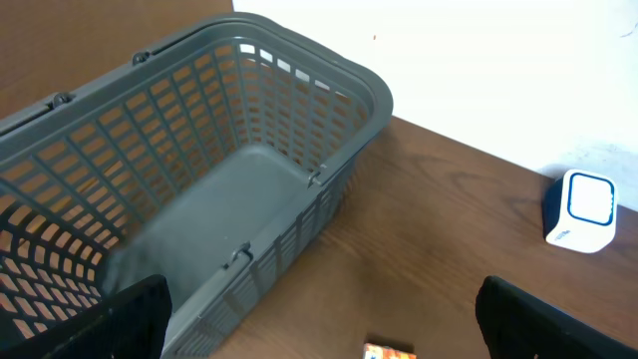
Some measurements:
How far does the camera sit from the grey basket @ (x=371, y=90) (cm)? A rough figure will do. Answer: 38 cm.
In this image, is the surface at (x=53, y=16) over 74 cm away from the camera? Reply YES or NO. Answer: NO.
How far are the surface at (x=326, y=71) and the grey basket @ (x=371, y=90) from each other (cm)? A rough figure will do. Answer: 7 cm.
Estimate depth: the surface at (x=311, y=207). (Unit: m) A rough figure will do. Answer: 0.34 m.
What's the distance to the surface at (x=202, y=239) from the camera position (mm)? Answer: 537 mm.
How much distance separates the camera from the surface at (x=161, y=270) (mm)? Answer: 503 mm.
